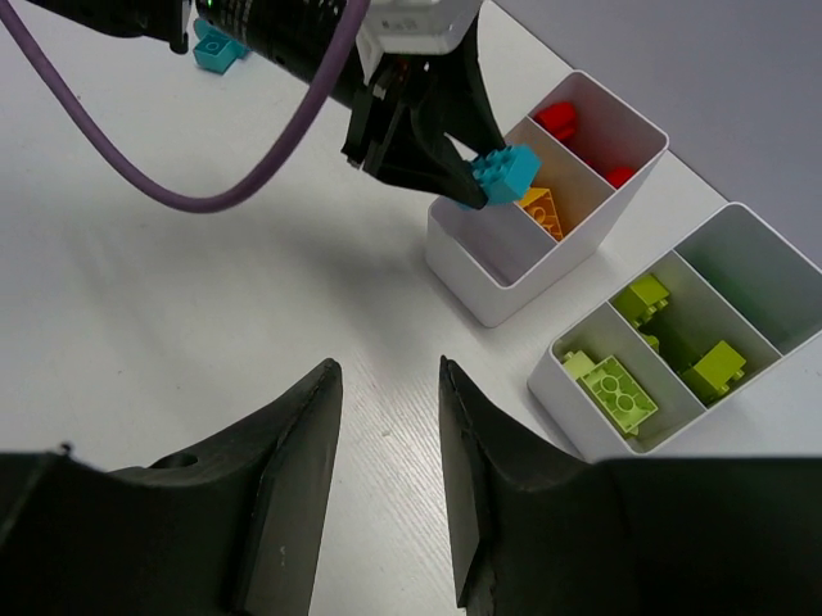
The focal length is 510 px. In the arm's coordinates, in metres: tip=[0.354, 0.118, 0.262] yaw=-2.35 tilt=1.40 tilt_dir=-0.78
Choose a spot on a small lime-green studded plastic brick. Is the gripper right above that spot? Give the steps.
Small lime-green studded plastic brick: pixel (712, 377)
Spot straight below the gripper: (383, 502)
Error right in the picture ≈ 0.201 m
Error up in the picture ≈ 0.061 m
Picture right, in the arm's axes = (cos(yaw), sin(yaw)) = (cos(-2.35), sin(-2.35)) = (-0.703, -0.711)
Picture up, in the arm's axes = (-sin(yaw), cos(yaw)) = (0.711, -0.703)
Move = error right × picture right + error up × picture up = 0.201 × (-0.703, -0.711) + 0.061 × (0.711, -0.703) = (-0.098, -0.186) m
Target = tip + move = (0.354, 0.118) + (-0.098, -0.186) = (0.256, -0.068) m
Distance to move = √((-0.098)² + (-0.186)²) = 0.210 m
Lined up (within 0.02 m)? 0.210 ≥ 0.02, so no
